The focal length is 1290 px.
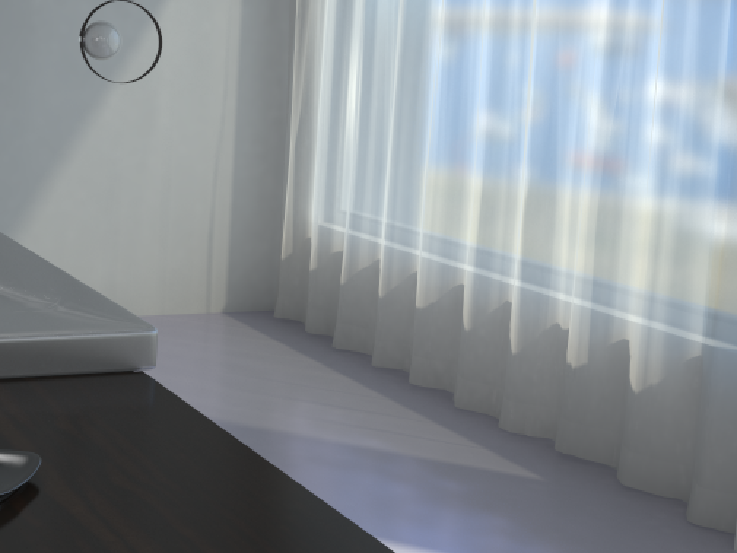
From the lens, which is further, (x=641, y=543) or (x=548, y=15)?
(x=548, y=15)

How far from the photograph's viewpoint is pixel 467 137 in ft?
16.2

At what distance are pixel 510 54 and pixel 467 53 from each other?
0.99ft

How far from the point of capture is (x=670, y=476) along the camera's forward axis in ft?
13.2

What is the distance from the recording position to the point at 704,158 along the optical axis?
384cm

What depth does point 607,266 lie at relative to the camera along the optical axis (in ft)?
13.8

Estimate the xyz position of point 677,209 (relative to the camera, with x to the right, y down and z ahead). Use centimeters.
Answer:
(93, -20, 389)

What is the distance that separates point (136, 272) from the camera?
6.20m

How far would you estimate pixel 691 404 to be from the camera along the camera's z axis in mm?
3953

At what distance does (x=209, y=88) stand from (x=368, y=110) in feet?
3.44

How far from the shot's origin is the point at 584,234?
13.9 ft

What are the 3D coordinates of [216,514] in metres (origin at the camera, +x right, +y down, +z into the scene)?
(-0.14, 0.22, 1.21)

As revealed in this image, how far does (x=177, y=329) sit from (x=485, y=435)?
1937mm

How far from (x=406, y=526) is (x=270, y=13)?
335 centimetres

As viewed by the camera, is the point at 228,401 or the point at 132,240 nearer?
the point at 228,401

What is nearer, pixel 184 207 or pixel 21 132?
pixel 21 132

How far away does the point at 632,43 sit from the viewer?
160 inches

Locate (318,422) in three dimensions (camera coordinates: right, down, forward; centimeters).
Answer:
(-18, 51, 464)

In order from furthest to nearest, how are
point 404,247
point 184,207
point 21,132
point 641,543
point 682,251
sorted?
1. point 184,207
2. point 21,132
3. point 404,247
4. point 682,251
5. point 641,543

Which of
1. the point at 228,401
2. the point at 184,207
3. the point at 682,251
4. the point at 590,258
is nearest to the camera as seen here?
the point at 682,251

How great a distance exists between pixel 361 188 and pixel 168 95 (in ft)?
3.83

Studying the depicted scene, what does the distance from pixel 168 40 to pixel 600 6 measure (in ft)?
8.35

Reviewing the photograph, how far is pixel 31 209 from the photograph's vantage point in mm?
5903
